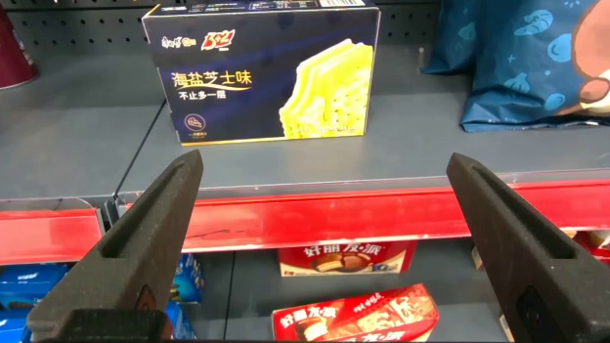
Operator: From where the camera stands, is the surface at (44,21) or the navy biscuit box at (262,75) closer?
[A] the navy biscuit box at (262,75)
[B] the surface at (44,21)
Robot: [A]
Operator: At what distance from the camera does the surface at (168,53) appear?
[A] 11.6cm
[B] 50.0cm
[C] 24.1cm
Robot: [C]
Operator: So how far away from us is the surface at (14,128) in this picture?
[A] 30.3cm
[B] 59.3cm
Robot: [A]
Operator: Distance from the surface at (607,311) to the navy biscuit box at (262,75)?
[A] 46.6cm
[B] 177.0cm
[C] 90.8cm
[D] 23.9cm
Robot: [D]
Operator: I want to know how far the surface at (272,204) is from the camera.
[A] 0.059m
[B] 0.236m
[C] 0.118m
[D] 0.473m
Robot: [B]
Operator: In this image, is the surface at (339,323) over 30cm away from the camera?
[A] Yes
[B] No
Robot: [A]
